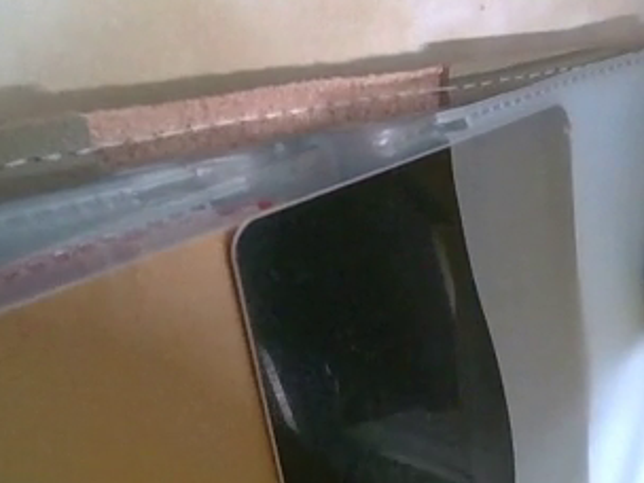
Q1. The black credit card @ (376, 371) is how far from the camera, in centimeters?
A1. approximately 9.8 centimeters

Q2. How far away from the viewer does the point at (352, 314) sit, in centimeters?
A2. approximately 9.5 centimeters

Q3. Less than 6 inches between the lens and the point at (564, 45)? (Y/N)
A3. Y

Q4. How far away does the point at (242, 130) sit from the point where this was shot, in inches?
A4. approximately 3.5 inches

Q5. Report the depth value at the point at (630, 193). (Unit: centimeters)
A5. approximately 12.7 centimeters

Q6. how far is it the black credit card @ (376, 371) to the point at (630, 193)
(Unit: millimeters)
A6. approximately 56 millimeters

